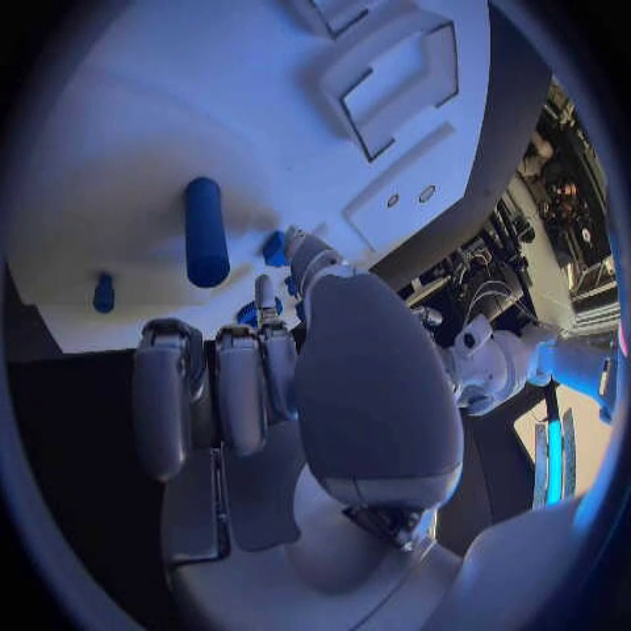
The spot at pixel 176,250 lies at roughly 0.082 m from the camera.
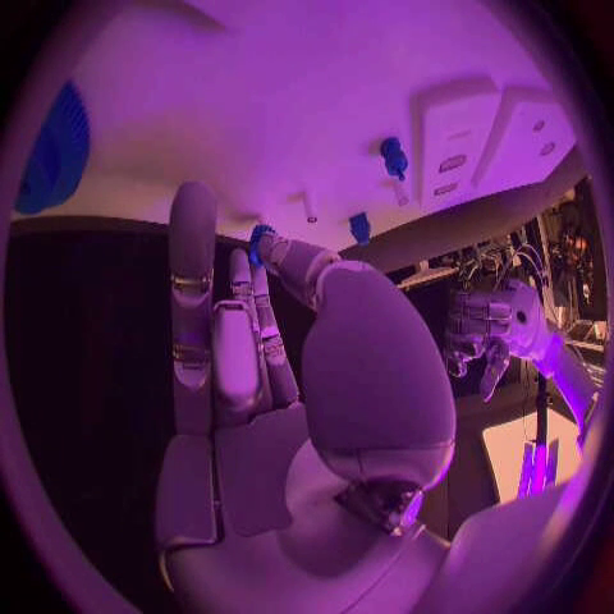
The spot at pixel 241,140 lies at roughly 0.064 m from the camera.
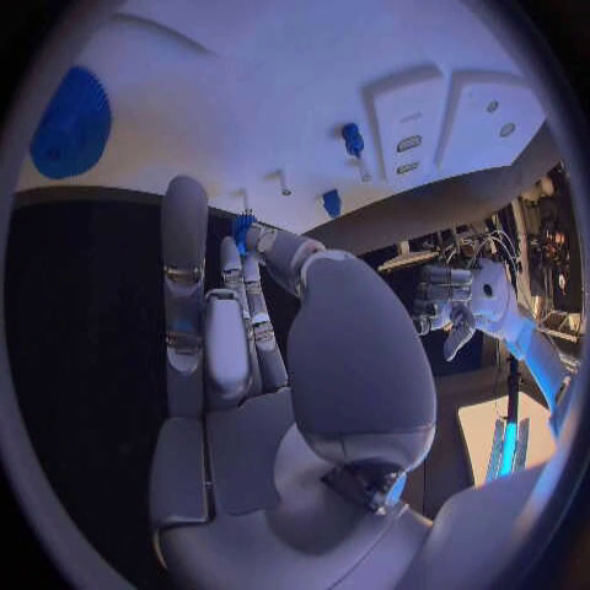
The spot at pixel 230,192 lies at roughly 0.141 m from the camera.
